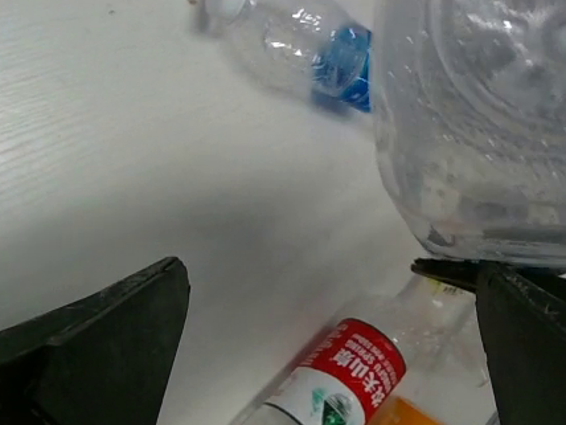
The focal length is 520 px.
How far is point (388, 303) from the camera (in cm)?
46.0
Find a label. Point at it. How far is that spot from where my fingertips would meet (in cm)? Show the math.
Where the fingertips would meet: pixel (329, 271), depth ≈ 14.9 cm
Label: pixel (336, 389), depth ≈ 34.3 cm
Forward = object depth - fingertip depth = 34.3 - 14.9 = 19.4 cm
Right of the fingertips ≈ -0.2 cm
Down from the fingertips ≈ 10.0 cm
Total distance = sqrt(forward^2 + right^2 + down^2) = sqrt(19.4^2 + (-0.2)^2 + 10.0^2) = 21.8 cm
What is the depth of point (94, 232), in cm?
29.3
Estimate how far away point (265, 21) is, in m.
0.38
